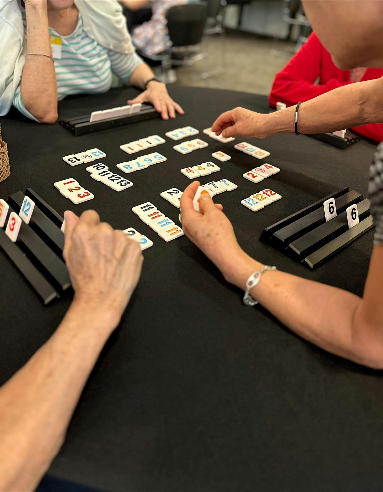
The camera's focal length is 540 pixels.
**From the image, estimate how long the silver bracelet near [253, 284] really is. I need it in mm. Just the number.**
63

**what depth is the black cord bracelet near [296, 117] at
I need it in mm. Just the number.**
1039

